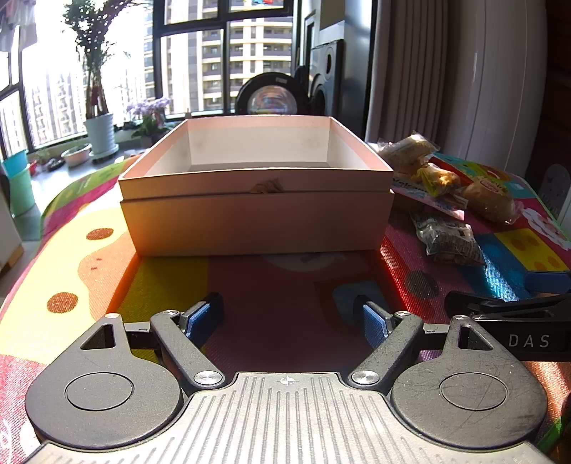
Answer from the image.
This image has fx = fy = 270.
- depth to the surface at 96,148: 190 cm
- the surface at 239,333 depth from viewpoint: 15 cm
- the surface at 175,254 compared to the surface at 223,162, nearer: the surface at 175,254
- the surface at 407,321 depth from viewpoint: 9 cm
